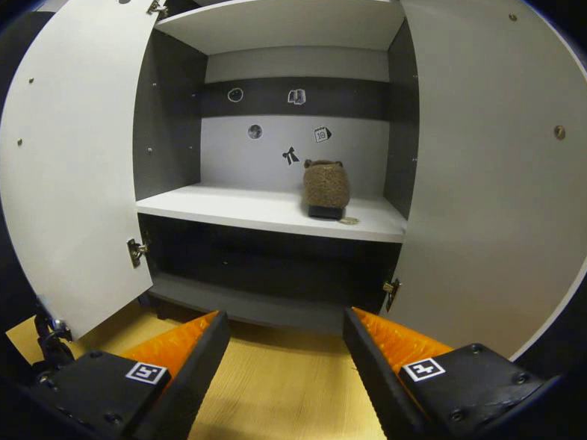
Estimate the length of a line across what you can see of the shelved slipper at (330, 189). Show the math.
Real size ≈ 7.1 cm
Opposite edges: (302, 188), (349, 191)
Apparent size = √((349 − 302)² + (191 − 188)²) = 47 px
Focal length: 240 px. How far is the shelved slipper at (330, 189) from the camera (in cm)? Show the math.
Depth = focal length × real size / apparent size = 240 × 7.1 / 47 = 36.3 cm
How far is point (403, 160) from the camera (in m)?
0.40
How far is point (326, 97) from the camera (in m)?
0.51
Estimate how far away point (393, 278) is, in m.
0.31
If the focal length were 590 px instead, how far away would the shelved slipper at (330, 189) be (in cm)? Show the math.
Depth = focal length × real size / apparent size = 590 × 7.1 / 47 = 89.1 cm
